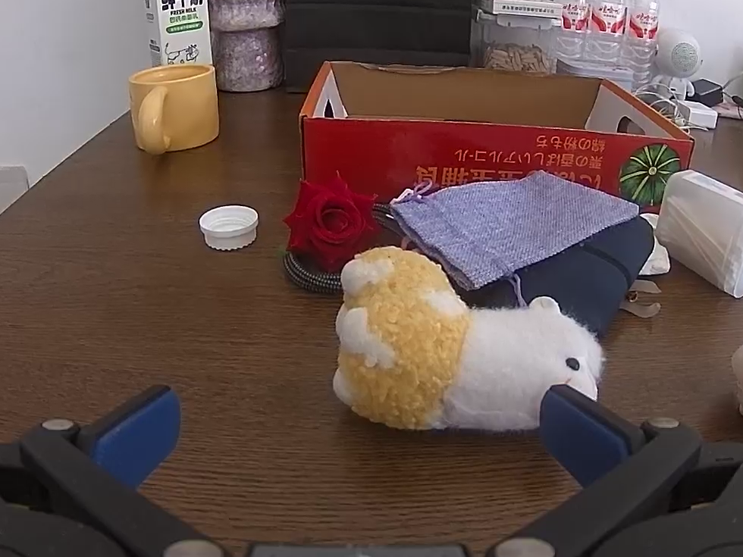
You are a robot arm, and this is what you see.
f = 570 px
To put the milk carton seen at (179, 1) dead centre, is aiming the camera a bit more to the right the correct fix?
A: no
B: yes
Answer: A
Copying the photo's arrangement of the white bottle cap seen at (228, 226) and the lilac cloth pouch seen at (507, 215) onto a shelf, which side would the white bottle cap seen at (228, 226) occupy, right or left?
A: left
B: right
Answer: A
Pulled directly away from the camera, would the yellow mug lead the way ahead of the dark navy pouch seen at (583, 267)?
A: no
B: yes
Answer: B
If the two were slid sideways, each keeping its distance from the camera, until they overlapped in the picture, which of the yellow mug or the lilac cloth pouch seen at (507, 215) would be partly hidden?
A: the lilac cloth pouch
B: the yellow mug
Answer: B
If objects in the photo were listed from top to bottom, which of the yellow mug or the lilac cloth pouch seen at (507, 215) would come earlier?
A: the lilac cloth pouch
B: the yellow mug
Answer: B
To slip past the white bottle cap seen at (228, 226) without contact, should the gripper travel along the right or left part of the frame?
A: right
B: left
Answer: A
